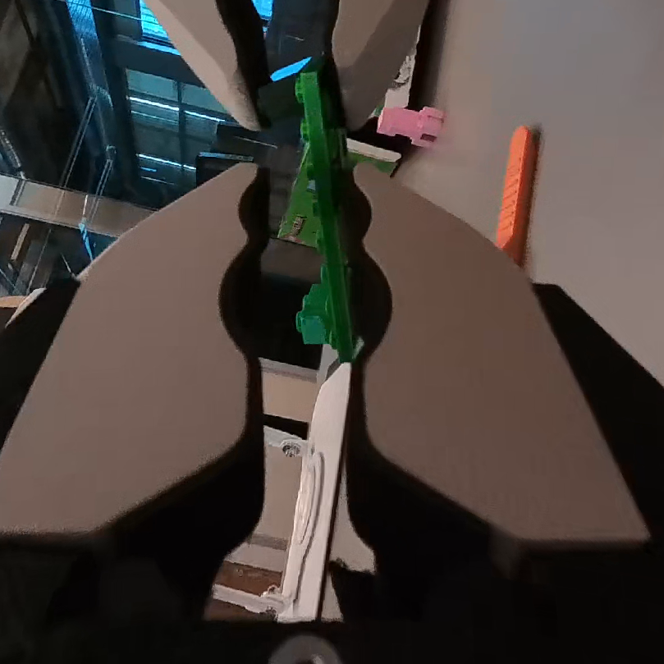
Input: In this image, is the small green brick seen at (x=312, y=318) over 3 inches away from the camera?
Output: Yes
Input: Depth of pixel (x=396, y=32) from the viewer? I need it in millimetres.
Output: About 119 millimetres.
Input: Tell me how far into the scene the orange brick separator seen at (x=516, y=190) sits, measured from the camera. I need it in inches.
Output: 10.2 inches, roughly.
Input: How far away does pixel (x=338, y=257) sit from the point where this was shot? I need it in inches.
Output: Close to 5.3 inches.
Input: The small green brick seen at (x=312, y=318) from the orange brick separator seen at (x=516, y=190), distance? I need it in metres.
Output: About 0.146 metres.
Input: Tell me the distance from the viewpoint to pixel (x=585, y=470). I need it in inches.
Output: Estimated at 2.9 inches.
